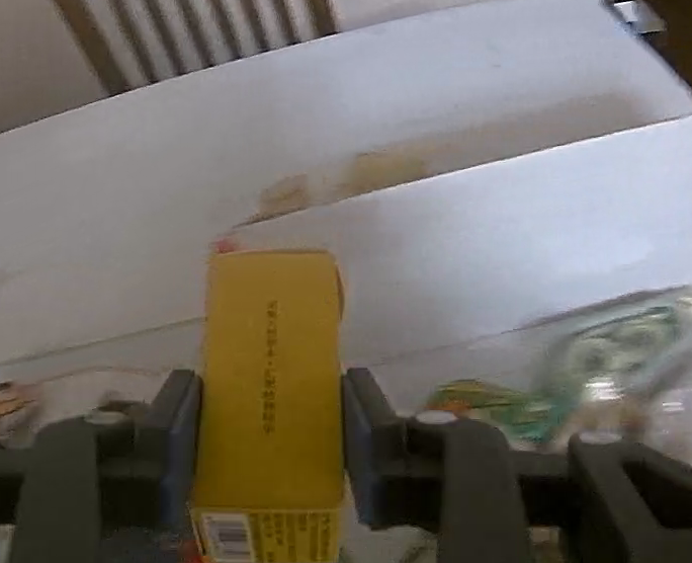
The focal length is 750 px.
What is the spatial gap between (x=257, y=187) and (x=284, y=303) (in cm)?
37.4

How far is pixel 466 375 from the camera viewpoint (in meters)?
0.38

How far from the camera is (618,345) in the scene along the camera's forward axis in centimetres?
34.8

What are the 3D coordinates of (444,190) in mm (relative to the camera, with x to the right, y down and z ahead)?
(43, -38, 321)

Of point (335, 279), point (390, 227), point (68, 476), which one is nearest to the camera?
point (68, 476)

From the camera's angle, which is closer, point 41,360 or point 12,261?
point 41,360

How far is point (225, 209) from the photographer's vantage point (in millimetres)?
519

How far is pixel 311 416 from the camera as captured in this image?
14.4 cm

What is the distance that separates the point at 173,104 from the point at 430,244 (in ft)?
1.22

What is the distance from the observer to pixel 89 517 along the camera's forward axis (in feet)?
0.24

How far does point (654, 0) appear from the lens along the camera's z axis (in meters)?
1.88

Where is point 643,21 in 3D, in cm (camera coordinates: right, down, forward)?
(65.4, -54.1, 146.7)

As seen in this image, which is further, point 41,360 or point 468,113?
point 468,113

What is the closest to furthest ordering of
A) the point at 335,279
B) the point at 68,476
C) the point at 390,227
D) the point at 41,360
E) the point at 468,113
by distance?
the point at 68,476, the point at 335,279, the point at 390,227, the point at 41,360, the point at 468,113

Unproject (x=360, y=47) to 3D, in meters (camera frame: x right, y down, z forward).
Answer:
(0.014, -0.197, 0.616)

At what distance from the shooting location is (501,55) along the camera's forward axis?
55.8cm

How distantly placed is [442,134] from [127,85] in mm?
940

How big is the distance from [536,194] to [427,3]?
1.14 meters

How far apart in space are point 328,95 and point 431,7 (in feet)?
2.88

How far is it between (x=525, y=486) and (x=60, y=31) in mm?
1405

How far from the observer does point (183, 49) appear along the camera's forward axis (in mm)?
1299

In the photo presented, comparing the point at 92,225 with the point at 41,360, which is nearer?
the point at 41,360

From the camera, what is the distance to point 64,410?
43.2cm
